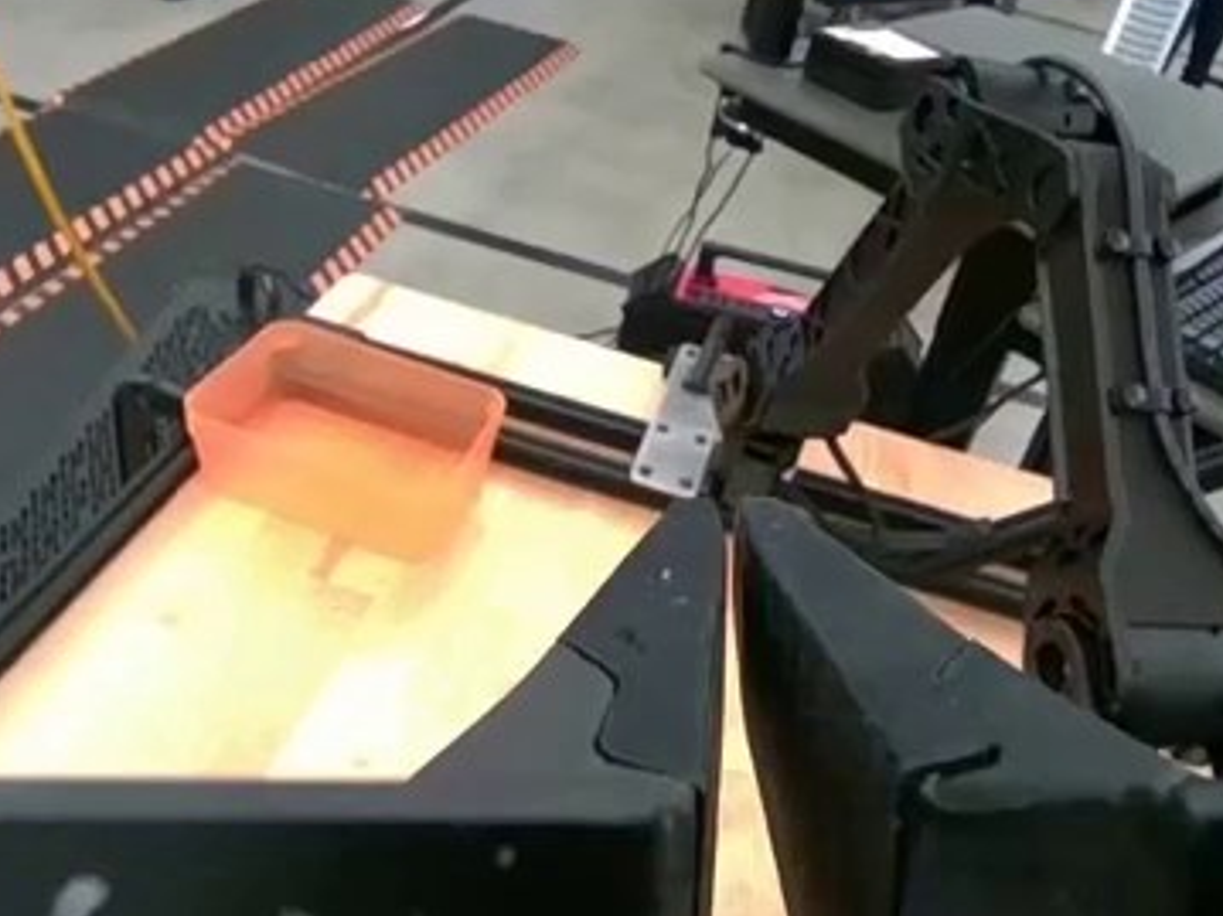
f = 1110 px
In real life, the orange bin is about 8 inches long.
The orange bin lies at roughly 31 inches from the camera.
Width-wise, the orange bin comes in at 5 inches.
